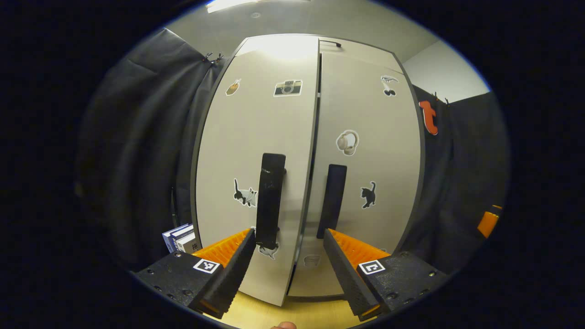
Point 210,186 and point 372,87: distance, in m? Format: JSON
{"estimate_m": 0.402}

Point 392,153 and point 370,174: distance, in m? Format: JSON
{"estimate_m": 0.062}

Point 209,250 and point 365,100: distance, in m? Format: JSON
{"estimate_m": 0.334}

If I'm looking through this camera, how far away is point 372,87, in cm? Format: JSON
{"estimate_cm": 22.8}

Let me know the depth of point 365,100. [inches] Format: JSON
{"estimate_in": 9.0}

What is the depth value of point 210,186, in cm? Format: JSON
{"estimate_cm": 25.2}

